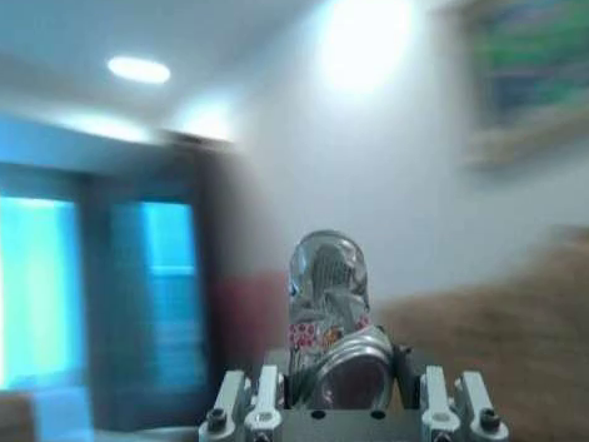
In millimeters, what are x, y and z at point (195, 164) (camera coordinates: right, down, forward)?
(-654, -281, 2763)

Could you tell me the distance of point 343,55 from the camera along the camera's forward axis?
226.1 centimetres

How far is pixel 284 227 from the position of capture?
2595mm

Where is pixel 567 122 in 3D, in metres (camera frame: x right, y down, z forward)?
(1.021, -0.278, 1.462)

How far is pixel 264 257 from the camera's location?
2.68m

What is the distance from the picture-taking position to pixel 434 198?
185.3cm

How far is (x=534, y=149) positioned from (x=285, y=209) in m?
1.43

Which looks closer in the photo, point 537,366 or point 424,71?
point 537,366

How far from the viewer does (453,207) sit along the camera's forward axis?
1790 mm

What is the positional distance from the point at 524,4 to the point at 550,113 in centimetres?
34.6

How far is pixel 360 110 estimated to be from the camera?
2.16 m

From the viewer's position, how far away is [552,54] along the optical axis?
1.50m

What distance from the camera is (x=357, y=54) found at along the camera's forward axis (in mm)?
2192

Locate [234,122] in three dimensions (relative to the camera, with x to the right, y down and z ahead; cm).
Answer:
(-41.6, -52.0, 289.6)

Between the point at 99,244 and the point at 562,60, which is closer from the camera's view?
the point at 562,60

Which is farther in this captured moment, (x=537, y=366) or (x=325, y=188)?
(x=325, y=188)

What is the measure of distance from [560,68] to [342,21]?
116.2 cm

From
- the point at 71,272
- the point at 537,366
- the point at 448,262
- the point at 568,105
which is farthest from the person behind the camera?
the point at 71,272

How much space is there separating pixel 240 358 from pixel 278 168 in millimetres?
982

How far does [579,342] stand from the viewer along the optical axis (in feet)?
3.66

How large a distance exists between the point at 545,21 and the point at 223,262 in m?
2.02

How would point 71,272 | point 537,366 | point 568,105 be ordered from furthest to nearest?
point 71,272, point 568,105, point 537,366

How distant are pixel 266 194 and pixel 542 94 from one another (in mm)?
1636
